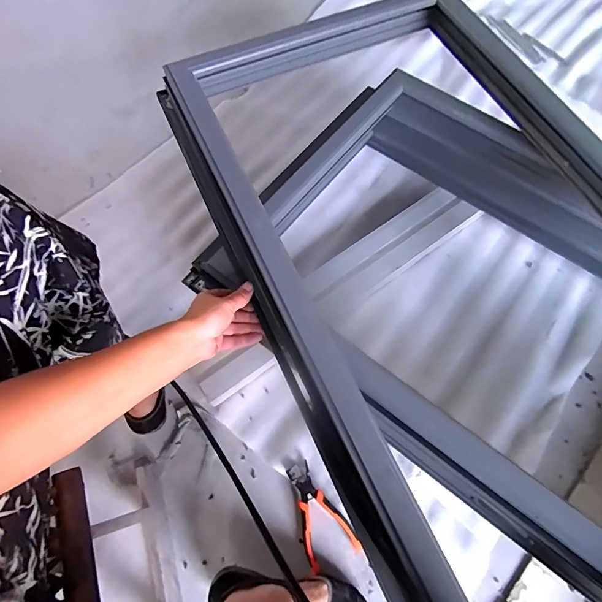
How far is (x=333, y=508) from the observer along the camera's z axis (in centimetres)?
67.4

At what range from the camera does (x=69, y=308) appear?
451mm

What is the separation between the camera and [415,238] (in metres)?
0.836

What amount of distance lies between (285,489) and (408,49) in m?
1.156

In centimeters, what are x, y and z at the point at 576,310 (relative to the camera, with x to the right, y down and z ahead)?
(59.7, 2.1, 84.1)

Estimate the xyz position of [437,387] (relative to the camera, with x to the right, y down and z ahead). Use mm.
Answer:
(266, 168, 757)

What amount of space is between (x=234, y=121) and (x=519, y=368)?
2.936ft

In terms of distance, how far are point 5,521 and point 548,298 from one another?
97.3 cm

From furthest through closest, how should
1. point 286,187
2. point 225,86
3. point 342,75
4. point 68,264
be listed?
point 342,75
point 225,86
point 286,187
point 68,264

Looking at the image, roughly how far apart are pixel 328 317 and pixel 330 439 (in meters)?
0.327

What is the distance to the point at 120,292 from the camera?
0.799m

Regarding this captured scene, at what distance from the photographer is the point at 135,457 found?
0.726 m

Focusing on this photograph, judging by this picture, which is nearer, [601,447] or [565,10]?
[601,447]

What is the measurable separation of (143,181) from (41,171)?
1.231ft

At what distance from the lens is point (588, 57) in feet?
3.687

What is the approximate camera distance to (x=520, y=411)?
0.744m

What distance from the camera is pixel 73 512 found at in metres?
0.456

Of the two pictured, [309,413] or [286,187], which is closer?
[309,413]

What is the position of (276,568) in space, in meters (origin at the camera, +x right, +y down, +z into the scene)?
(-0.040, 0.447, 0.648)

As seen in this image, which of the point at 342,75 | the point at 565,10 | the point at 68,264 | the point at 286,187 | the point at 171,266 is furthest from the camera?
the point at 565,10

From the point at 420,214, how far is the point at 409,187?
106 millimetres

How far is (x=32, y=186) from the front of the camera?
3.518 ft

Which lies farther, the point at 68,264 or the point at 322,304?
the point at 322,304
